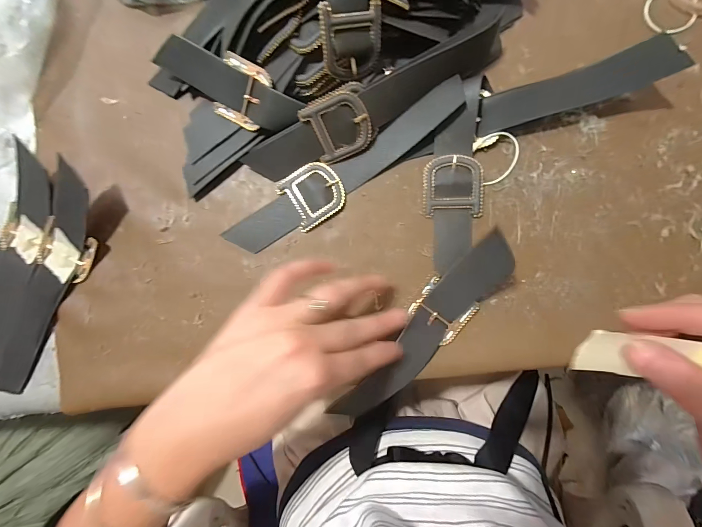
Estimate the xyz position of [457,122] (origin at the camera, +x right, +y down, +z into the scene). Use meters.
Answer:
(0.086, -0.114, 0.257)

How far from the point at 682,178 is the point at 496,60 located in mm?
175

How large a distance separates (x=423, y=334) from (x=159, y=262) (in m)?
0.241

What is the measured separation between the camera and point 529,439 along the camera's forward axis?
0.373 m

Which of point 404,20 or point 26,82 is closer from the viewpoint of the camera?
point 404,20

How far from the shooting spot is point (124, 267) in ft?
0.948

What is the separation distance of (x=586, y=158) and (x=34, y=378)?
0.521 meters

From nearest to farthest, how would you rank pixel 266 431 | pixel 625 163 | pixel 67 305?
1. pixel 266 431
2. pixel 625 163
3. pixel 67 305

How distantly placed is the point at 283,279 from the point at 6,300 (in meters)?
0.291

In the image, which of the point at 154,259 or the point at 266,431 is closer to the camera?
the point at 266,431

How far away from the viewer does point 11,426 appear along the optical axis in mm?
619

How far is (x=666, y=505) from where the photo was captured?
0.320m

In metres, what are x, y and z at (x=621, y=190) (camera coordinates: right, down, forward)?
(0.218, -0.058, 0.256)

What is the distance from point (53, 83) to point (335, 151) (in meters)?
0.280

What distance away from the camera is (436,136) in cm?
26.2

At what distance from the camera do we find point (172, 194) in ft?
0.941

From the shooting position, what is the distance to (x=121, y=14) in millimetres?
302

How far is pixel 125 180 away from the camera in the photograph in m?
0.289

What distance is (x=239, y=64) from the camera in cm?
25.5

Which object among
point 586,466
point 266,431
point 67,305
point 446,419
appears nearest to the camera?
point 266,431

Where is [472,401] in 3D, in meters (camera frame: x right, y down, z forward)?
(0.149, 0.169, 0.391)

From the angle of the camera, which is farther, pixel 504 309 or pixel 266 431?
pixel 504 309

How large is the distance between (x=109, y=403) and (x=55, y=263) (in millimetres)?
134
